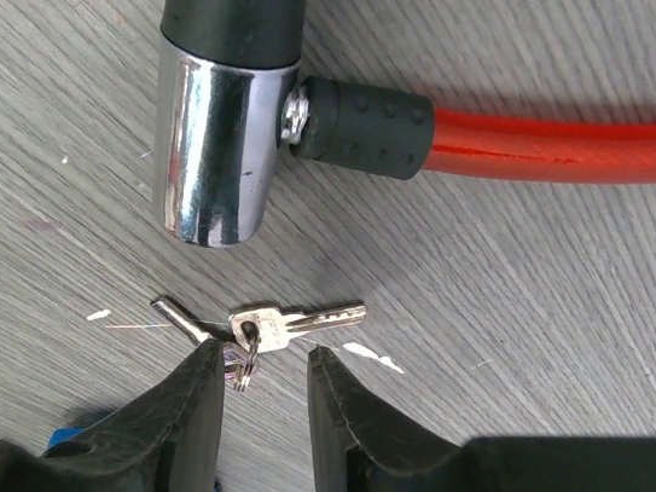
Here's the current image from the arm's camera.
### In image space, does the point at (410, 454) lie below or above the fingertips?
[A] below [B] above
A

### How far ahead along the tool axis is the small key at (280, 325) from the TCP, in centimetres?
1.3 cm

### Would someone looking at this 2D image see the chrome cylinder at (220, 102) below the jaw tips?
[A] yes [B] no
B

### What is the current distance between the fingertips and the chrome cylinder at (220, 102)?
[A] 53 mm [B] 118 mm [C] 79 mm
C

